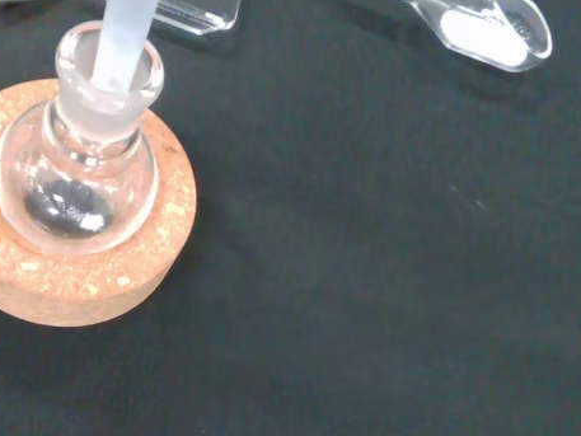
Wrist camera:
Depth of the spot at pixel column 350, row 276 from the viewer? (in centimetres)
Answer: Approximately 30.0 centimetres.
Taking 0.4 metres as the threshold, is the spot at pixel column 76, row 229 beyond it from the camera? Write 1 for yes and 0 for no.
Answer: 0
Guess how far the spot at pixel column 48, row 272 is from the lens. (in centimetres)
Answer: The spot at pixel column 48, row 272 sits about 22.7 centimetres away.
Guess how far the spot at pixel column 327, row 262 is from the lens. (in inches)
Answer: The camera is 11.8 inches from the spot at pixel column 327, row 262.
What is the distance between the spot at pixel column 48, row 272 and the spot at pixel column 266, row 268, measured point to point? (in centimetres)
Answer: About 8.7 centimetres apart.
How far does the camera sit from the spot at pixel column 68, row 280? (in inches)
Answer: 9.0 inches or so.
